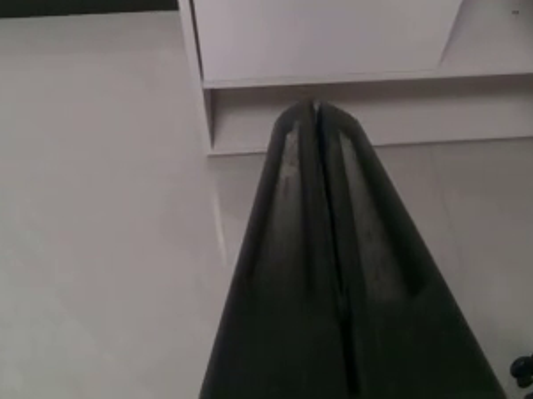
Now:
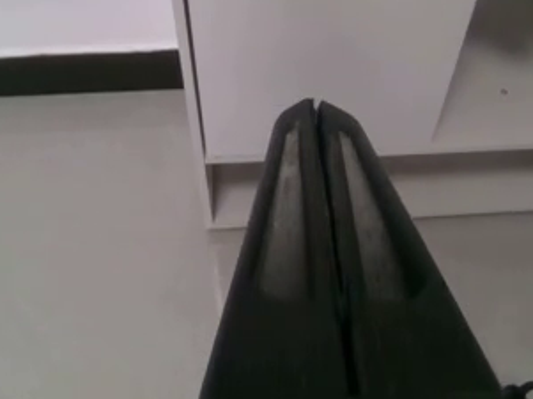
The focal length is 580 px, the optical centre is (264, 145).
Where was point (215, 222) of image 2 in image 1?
[214, 148]
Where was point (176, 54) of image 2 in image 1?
out of view
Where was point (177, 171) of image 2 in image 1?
[175, 96]
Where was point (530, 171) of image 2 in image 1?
out of view
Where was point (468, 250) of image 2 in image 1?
[470, 177]
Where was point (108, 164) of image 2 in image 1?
[103, 89]
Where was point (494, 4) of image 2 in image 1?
out of view
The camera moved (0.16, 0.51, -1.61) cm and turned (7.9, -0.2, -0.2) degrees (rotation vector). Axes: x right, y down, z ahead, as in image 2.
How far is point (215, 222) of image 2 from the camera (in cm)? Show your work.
Same point in image 1: (214, 148)
Lens distortion: small
With the camera's turn undone = (214, 148) rotated by (-7.9, 0.2, 0.2) degrees = (215, 228)
Parallax in y = 228 - 222 = 6 px, too small to triangulate
Depth by eye ≈ 59.8 cm
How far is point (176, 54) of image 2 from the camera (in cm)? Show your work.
Same point in image 1: out of view, so can't triangulate
Depth by eye ≈ 69.5 cm
